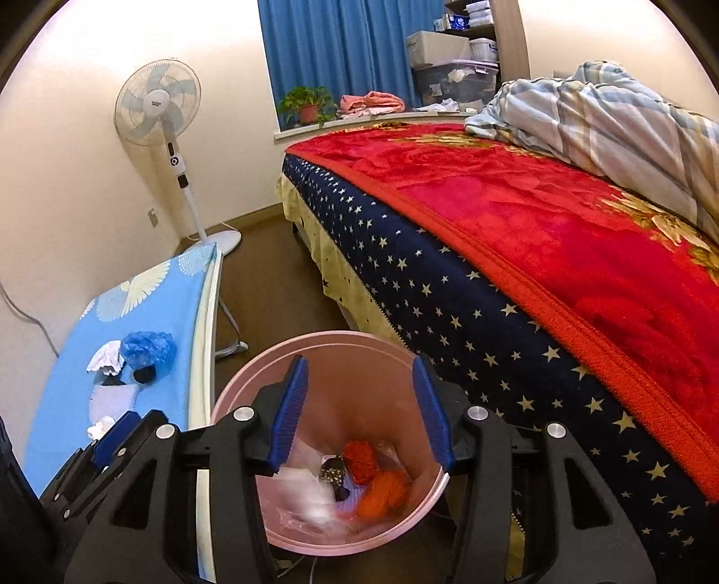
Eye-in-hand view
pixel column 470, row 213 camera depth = 23.1 centimeters
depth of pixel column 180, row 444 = 6.1 centimeters
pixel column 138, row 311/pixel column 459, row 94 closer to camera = Pixel column 138, row 311
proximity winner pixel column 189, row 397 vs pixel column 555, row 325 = Pixel column 555, row 325
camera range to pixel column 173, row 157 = 100.9 centimeters
